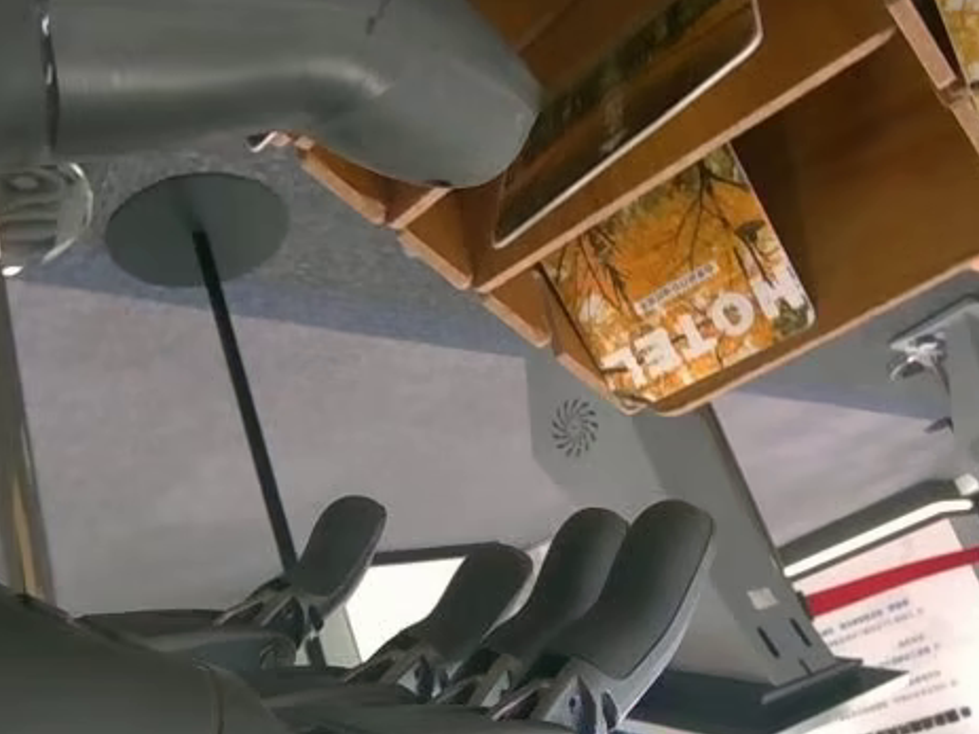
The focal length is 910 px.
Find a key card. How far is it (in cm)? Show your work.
Location: (688, 273)
Edge pixels: (583, 341), (777, 234)
Size in the image = √((777 − 583)² + (341 − 234)²) = 222 px
True size ≈ 5.0 cm
Distance from the camera = focal length × true size / size in the image = 910 × 5.0 / 222 = 20.5 cm
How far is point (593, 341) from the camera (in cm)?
21.9
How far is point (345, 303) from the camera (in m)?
1.730
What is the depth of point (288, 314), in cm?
169.9
